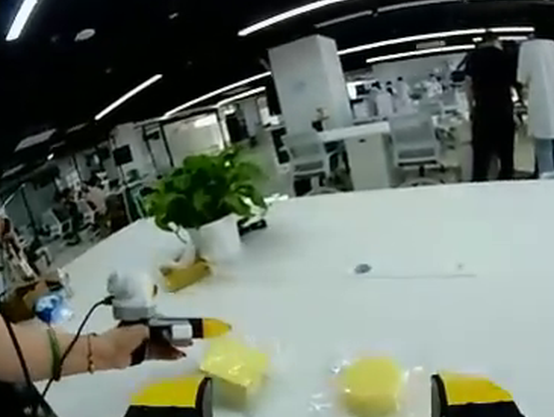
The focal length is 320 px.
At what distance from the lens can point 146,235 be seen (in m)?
1.553

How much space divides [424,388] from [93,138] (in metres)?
6.617

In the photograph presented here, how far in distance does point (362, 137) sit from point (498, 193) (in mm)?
2496

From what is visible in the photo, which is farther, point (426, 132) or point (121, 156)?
point (121, 156)

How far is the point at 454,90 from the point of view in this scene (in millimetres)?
4859

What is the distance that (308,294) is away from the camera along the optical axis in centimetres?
64.5

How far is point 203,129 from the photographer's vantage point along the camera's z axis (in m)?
5.630

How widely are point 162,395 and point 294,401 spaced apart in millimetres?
368

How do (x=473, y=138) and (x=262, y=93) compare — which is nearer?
(x=473, y=138)

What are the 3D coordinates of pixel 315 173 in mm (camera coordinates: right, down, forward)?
(450, -415, 3757)

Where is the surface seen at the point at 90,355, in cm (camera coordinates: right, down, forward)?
(-29.0, 20.8, 38.5)

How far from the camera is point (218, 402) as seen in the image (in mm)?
419

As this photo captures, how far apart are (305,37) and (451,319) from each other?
5740 mm

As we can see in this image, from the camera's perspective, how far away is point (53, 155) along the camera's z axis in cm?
503.2

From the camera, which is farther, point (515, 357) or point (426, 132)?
point (426, 132)

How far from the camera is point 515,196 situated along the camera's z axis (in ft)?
2.614

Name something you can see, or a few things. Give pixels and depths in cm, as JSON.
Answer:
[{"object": "squarish block", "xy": [235, 369], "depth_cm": 42.7}, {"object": "white table", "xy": [547, 290], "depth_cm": 39.7}, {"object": "round block", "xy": [371, 385], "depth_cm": 33.3}]

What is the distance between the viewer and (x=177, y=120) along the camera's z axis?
5.546 meters
